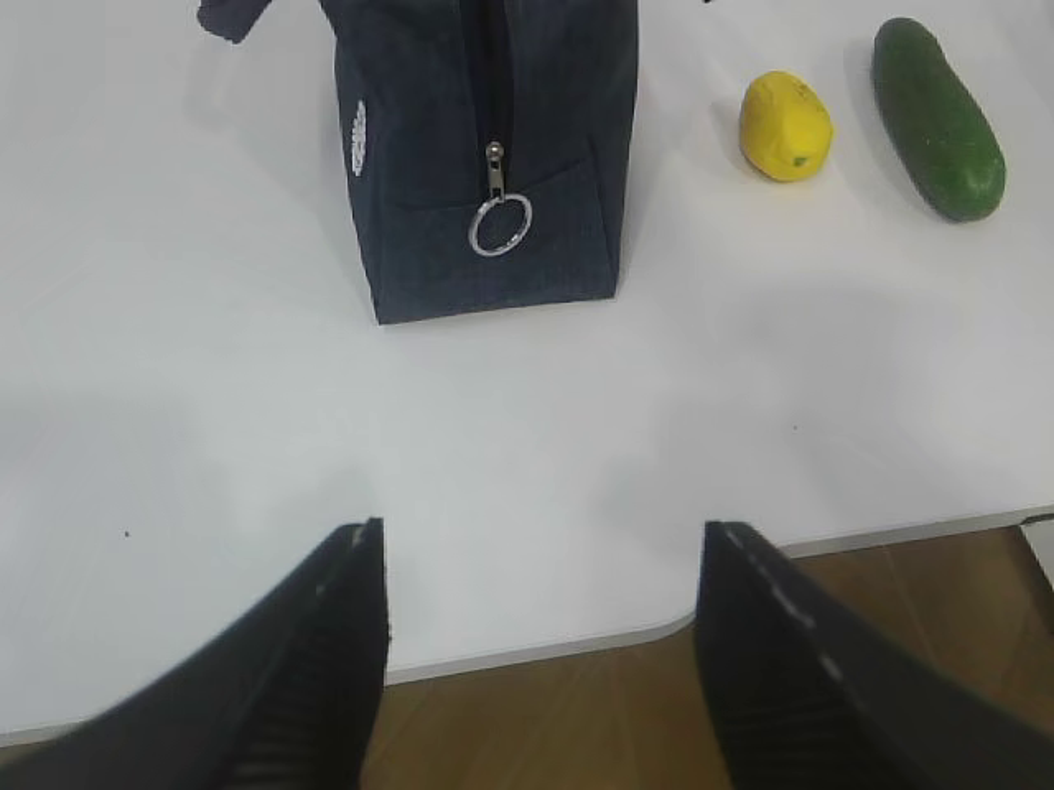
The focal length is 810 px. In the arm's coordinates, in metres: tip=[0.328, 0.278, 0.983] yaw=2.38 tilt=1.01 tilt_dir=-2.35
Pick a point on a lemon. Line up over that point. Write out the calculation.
Lemon: pixel (786, 125)
Spot straight below the gripper: below the image
Gap right in the image ≈ 0.149 m
Gap up in the image ≈ 0.345 m
Image right, in the arm's axes = (cos(yaw), sin(yaw)) = (cos(2.38), sin(2.38)) = (-0.724, 0.690)
Image up, in the arm's axes = (-sin(yaw), cos(yaw)) = (-0.690, -0.724)
Move = gap right × image right + gap up × image up = 0.149 × (-0.724, 0.690) + 0.345 × (-0.690, -0.724) = (-0.346, -0.147) m
Goal = tip + move = (0.328, 0.278) + (-0.346, -0.147) = (-0.018, 0.131) m
Distance to move = √((-0.346)² + (-0.147)²) = 0.376 m
Lined up already (within 0.02 m)? 0.376 ≥ 0.02, so no
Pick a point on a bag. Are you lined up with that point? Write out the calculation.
Bag: pixel (478, 147)
Spot straight below the gripper: below the image
Gap right in the image ≈ -0.022 m
Gap up in the image ≈ 0.248 m
Image right, in the arm's axes = (cos(yaw), sin(yaw)) = (cos(2.38), sin(2.38)) = (-0.724, 0.690)
Image up, in the arm's axes = (-sin(yaw), cos(yaw)) = (-0.690, -0.724)
Move = gap right × image right + gap up × image up = -0.022 × (-0.724, 0.690) + 0.248 × (-0.690, -0.724) = (-0.155, -0.195) m
Goal = tip + move = (0.328, 0.278) + (-0.155, -0.195) = (0.173, 0.083) m
Distance to move = √((-0.155)² + (-0.195)²) = 0.249 m
Lined up (within 0.02 m)? 0.249 ≥ 0.02, so no
